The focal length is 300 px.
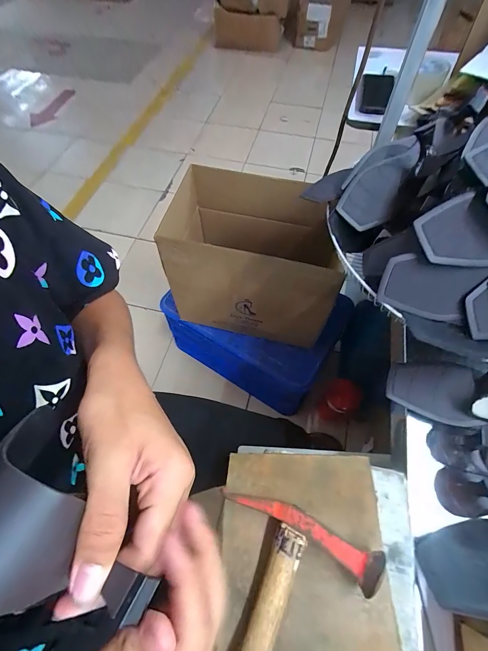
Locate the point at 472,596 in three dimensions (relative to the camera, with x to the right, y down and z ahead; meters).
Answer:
(0.190, 0.225, 0.251)

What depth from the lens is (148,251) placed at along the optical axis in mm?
1470

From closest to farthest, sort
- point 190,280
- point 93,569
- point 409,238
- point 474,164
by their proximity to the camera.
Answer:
point 93,569 → point 474,164 → point 409,238 → point 190,280

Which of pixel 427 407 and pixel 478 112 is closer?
pixel 427 407

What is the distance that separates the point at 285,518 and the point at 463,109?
57.0 centimetres

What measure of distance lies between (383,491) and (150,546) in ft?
0.79

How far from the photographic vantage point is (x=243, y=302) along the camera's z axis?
83.2cm

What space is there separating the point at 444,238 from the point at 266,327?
2.004 feet

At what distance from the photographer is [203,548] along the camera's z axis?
6.73 inches

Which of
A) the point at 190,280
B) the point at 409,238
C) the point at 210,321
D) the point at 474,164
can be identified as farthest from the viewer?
the point at 210,321

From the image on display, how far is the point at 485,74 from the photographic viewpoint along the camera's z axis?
1.882 feet

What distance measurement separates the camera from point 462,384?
0.37 metres

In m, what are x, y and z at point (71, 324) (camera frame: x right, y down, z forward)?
(-0.171, -0.001, 0.300)

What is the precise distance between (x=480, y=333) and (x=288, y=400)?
77.6cm

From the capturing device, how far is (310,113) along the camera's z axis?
202.0cm

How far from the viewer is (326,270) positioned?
0.65 metres

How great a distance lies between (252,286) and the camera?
765 millimetres

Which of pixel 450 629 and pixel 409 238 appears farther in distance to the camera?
pixel 409 238

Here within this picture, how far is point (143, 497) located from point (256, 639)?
0.18 m

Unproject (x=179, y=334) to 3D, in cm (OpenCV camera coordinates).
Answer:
(-23.2, 3.1, 108.8)

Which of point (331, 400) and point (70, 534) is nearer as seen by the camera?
point (70, 534)

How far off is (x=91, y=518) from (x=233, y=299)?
70.6 cm

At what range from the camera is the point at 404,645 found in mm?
248
